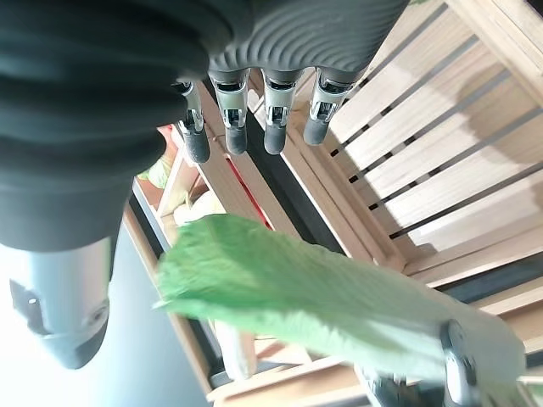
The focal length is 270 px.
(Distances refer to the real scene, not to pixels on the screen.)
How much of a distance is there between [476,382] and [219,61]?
0.823 feet

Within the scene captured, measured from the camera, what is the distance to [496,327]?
0.236 m

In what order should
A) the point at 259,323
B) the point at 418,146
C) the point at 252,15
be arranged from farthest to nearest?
the point at 418,146 > the point at 259,323 > the point at 252,15

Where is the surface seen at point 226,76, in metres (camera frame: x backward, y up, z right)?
(-0.117, 0.060, -0.013)

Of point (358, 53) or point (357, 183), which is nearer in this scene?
point (358, 53)

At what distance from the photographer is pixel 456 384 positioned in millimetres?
173

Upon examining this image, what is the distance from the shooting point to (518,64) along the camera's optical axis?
0.395 meters

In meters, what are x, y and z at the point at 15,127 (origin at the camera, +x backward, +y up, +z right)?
(-0.047, 0.015, -0.042)

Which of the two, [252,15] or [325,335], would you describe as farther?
[325,335]

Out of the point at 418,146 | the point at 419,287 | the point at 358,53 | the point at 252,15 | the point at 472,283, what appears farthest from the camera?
the point at 418,146

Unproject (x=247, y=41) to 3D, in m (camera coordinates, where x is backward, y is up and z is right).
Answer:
(-0.073, 0.046, -0.003)

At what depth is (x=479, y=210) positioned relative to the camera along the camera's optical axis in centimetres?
50.7

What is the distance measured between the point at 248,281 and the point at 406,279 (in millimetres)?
127

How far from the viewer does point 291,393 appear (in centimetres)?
58.3

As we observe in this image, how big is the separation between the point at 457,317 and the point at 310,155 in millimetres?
485

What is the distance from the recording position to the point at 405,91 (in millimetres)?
536

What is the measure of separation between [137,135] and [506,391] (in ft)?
1.037

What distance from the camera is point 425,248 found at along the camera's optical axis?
1.906ft

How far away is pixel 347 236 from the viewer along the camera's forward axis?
21.90 inches

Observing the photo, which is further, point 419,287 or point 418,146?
point 418,146

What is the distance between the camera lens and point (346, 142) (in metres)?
0.630

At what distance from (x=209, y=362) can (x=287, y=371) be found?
338mm

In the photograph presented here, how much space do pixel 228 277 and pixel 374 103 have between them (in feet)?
1.816
